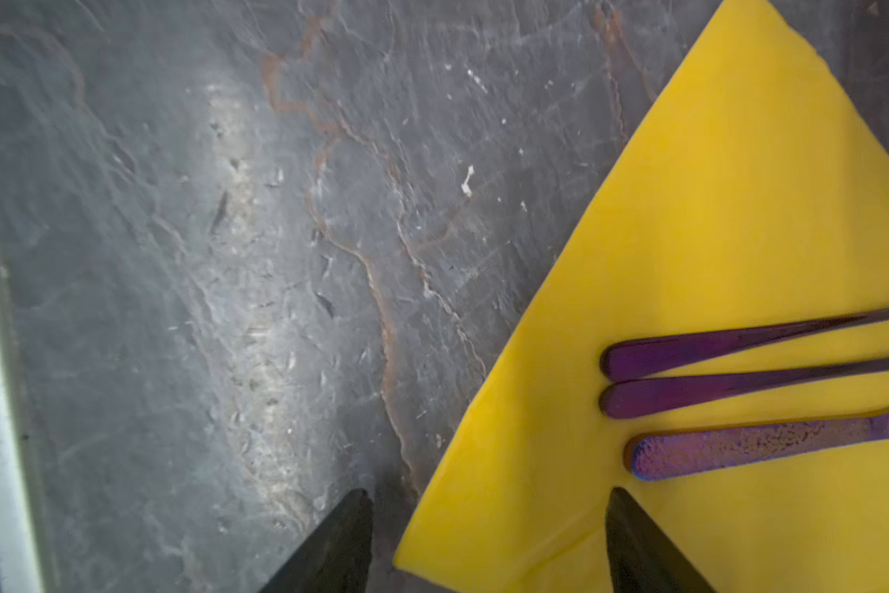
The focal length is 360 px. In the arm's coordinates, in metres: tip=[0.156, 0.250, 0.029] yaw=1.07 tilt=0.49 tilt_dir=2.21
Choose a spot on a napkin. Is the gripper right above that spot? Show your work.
Napkin: pixel (736, 222)
Where the gripper would land: (470, 481)
Gap right in the picture ≈ 0.094 m
Gap up in the picture ≈ 0.076 m
Picture right, in the arm's axes = (cos(yaw), sin(yaw)) = (cos(1.07), sin(1.07)) = (0.480, 0.877)
Picture up, in the arm's axes = (-sin(yaw), cos(yaw)) = (-0.877, 0.480)
Move = gap right × picture right + gap up × picture up = 0.094 × (0.480, 0.877) + 0.076 × (-0.877, 0.480) = (-0.022, 0.119) m
Goal = tip + move = (0.156, 0.250) + (-0.022, 0.119) = (0.134, 0.369) m
Length of the move = √((-0.022)² + 0.119²) = 0.121 m
Lined up (within 0.02 m)? 0.121 ≥ 0.02, so no
